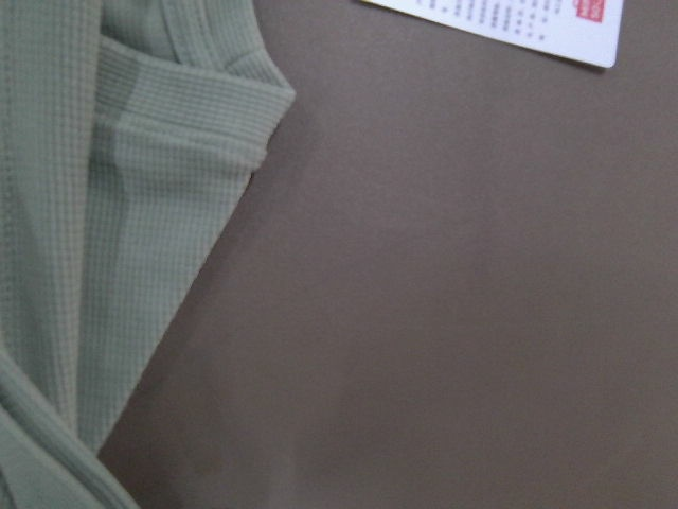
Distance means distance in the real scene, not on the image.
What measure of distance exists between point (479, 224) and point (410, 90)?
0.170ft

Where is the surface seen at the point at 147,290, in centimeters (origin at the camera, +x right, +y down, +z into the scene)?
(-5.7, 1.1, 14.6)

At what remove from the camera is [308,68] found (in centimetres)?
15.7

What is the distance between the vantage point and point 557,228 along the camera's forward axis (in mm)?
179

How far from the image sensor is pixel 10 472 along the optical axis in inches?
5.10

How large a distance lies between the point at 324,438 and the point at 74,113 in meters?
0.124

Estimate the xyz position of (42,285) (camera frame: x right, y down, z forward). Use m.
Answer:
(-0.083, 0.009, 0.137)

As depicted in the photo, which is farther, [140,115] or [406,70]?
[406,70]

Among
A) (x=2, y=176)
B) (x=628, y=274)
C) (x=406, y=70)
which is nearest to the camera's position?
(x=2, y=176)

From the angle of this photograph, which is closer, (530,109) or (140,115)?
(140,115)

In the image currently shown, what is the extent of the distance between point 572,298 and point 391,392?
0.077 m

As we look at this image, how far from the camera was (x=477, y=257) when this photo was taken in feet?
0.567

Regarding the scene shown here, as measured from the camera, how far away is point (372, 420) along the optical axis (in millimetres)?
166

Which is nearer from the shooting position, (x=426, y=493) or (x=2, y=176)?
(x=2, y=176)

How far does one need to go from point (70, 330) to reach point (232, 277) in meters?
0.048

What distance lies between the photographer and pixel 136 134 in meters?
0.142

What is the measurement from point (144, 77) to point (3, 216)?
55mm

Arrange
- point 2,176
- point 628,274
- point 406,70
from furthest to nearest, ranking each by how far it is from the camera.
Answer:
point 628,274
point 406,70
point 2,176

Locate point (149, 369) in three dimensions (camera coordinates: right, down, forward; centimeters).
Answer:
(-5.8, 3.6, 15.0)

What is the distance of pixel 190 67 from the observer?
14.4 centimetres

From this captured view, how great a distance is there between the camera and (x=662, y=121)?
0.188 metres

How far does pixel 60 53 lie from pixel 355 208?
0.313ft

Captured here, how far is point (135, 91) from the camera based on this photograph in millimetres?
143
